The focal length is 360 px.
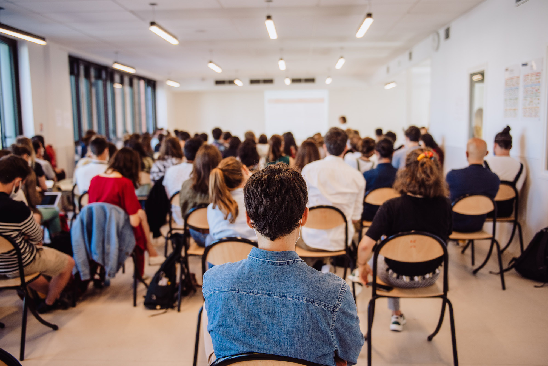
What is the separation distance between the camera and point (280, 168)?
1042mm

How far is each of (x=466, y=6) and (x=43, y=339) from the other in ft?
20.5

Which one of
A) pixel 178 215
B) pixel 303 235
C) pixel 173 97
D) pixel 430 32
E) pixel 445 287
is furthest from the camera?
pixel 173 97

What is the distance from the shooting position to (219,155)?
3088 mm

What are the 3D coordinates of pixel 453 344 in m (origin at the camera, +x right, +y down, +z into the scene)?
(1.01, 0.91, 2.04)

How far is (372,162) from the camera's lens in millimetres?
4547

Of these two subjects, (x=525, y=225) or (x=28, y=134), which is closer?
(x=525, y=225)

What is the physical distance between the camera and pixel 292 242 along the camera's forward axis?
3.43ft

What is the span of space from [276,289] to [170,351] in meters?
1.70

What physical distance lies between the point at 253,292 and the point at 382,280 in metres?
1.46

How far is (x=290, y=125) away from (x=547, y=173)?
11.6 metres

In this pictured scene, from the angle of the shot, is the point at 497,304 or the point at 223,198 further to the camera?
the point at 497,304

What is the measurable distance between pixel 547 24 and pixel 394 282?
322 centimetres

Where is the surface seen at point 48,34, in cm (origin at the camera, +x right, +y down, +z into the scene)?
(-421, -278, 680)

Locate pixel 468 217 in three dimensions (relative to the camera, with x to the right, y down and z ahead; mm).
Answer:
(1640, 291, 3066)

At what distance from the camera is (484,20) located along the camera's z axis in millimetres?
4949

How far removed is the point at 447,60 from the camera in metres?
6.31

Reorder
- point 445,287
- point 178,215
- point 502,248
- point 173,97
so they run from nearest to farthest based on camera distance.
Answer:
1. point 445,287
2. point 178,215
3. point 502,248
4. point 173,97

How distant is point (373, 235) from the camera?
2098 mm

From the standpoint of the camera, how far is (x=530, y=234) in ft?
12.4

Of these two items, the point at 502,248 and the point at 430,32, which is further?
the point at 430,32

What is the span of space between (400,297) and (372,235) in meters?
0.42

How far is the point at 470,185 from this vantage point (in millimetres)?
3377
